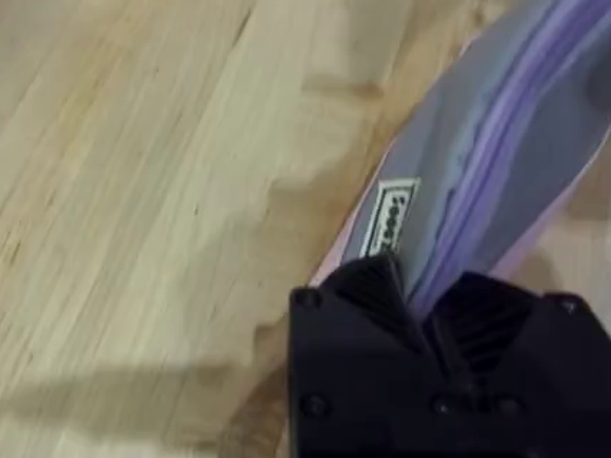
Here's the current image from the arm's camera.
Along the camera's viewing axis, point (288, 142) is 11.1 inches out.
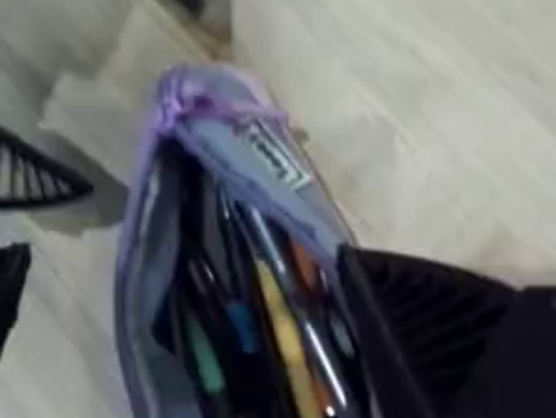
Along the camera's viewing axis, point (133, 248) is 10.3 inches out.
